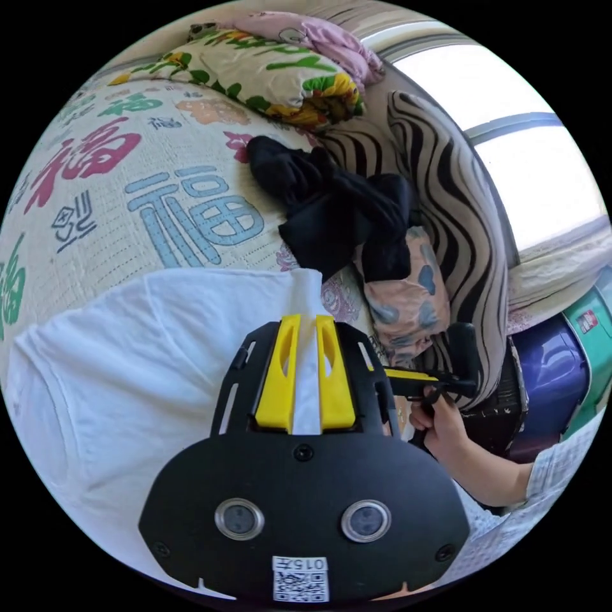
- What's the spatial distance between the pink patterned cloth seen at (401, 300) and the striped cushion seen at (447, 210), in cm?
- approx 29.5 cm
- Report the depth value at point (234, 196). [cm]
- Estimated at 22.0 cm.
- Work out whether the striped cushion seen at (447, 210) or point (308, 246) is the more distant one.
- Looks like the striped cushion seen at (447, 210).
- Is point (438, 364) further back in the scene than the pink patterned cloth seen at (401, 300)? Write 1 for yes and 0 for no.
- 1
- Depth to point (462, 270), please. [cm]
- Point (462, 270) sits about 35.6 cm away.
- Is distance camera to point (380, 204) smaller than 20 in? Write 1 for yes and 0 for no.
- 1
